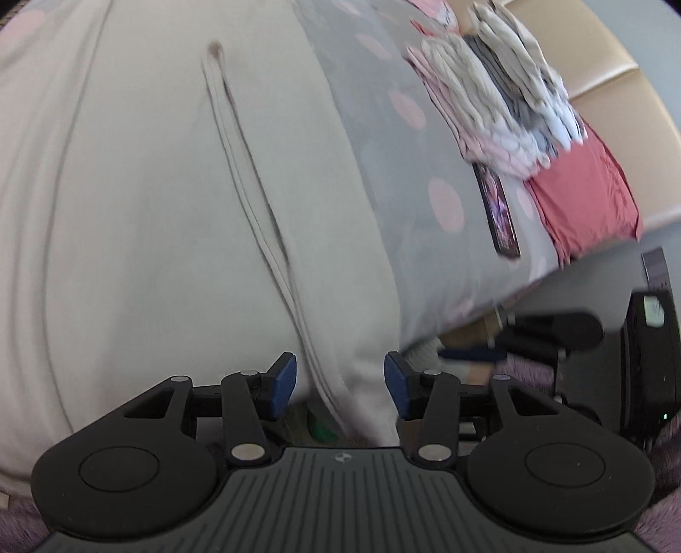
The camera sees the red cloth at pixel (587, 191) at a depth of 57.7 cm.
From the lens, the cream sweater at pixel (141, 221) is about 14.7 cm away.
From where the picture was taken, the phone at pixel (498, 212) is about 42.6 cm away.
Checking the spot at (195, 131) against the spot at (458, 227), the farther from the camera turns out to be the spot at (458, 227).
